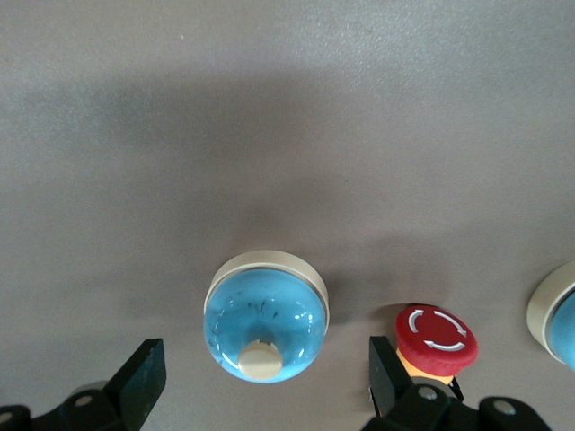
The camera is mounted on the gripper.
**Question:** Please identify which of the surface at (45, 289) and the surface at (68, 92) is nearest the camera.
**Answer:** surface at (68, 92)

**Question:** Give me the range from the camera to the surface at (65, 374). (Unit: m) Leave out the unit.
**Answer:** 0.211

**Question:** Tell me the distance from the viewpoint to the surface at (341, 349). (Unit: m) Leave out the unit.
**Answer:** 0.197

